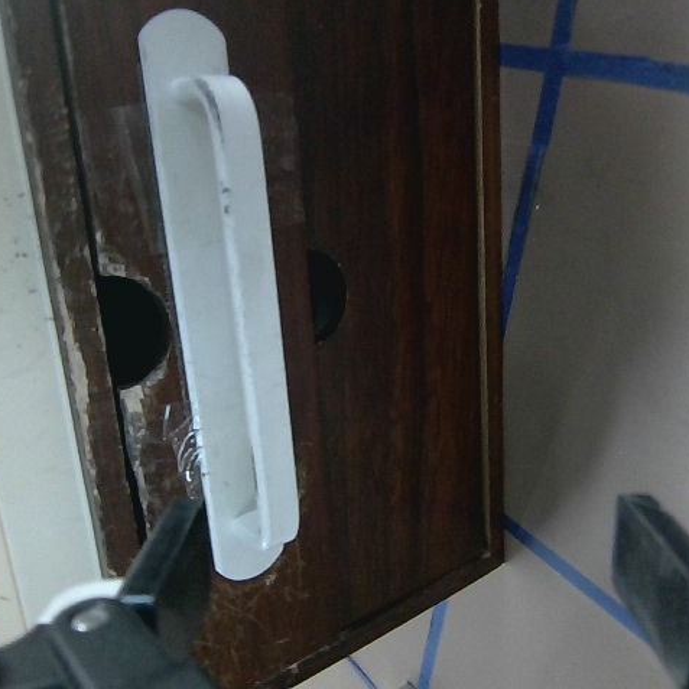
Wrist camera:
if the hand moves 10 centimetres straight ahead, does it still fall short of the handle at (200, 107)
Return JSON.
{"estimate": false}
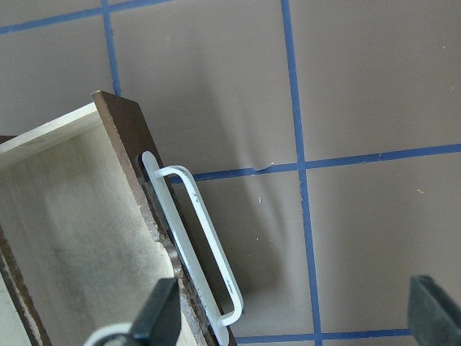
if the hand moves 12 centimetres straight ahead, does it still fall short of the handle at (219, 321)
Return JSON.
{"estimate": true}
